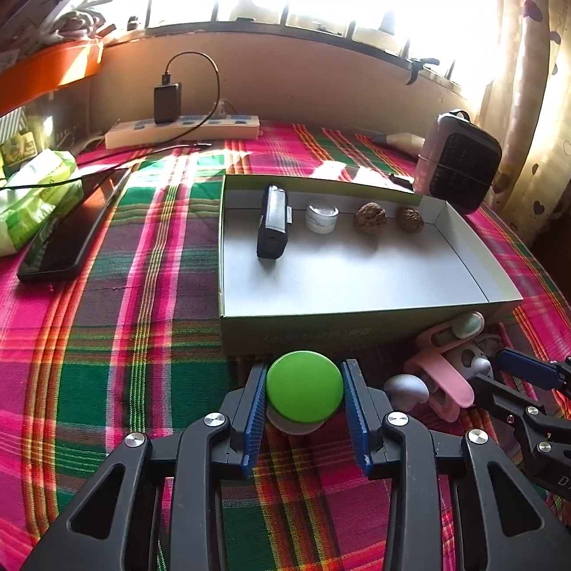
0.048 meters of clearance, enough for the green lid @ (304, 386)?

yes

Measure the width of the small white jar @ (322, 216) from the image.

0.027 meters

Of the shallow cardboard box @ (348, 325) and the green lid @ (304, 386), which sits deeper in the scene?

the shallow cardboard box

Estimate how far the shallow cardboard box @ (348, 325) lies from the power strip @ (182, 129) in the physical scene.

0.375 meters

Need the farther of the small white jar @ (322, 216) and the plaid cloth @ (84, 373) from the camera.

the small white jar

